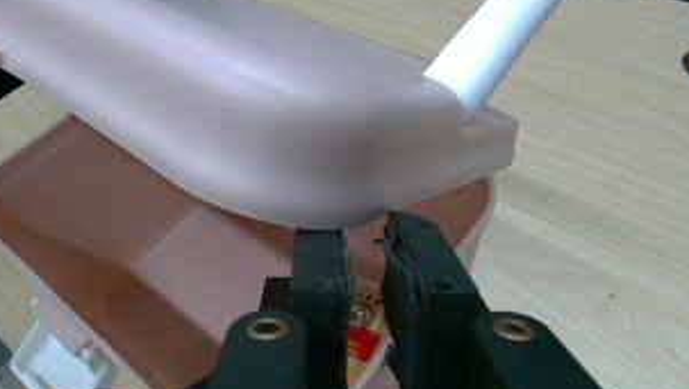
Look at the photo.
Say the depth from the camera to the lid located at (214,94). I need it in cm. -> 8.4
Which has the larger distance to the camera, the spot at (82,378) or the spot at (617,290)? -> spot at (617,290)
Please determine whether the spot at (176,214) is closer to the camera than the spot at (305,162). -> no
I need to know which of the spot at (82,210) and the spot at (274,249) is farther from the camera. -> spot at (274,249)
